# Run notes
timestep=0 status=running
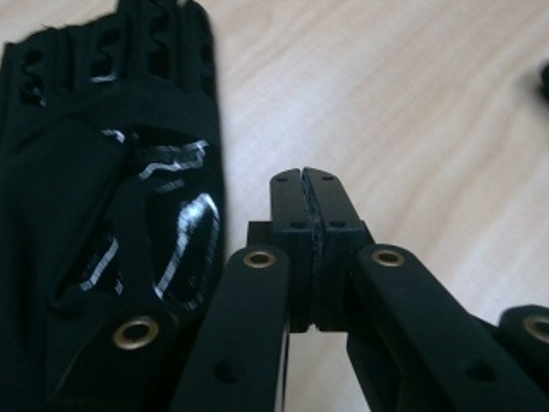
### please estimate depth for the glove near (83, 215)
Around 141 millimetres

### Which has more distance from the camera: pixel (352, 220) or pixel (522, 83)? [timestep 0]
Pixel (522, 83)

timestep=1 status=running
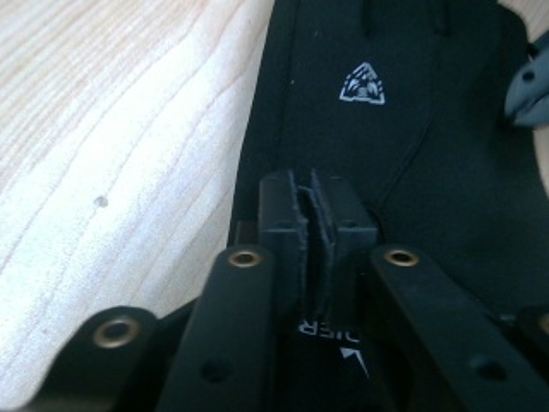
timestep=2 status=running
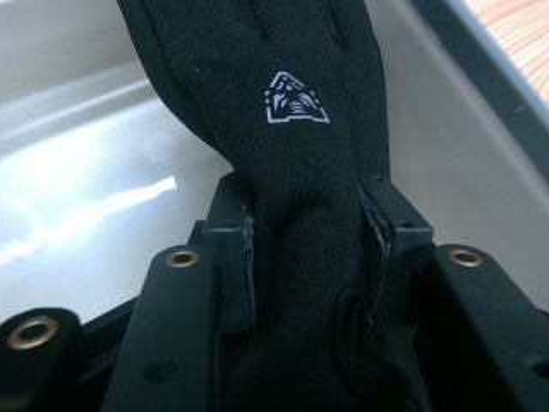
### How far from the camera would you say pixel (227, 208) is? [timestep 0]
Around 151 millimetres

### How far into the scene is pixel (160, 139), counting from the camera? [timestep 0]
Around 158 millimetres

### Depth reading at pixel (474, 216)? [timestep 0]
Around 151 millimetres

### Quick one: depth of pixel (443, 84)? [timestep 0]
Around 175 millimetres

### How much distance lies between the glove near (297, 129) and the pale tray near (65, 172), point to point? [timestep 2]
Around 127 millimetres

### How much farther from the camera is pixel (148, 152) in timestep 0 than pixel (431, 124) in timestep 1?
32 millimetres

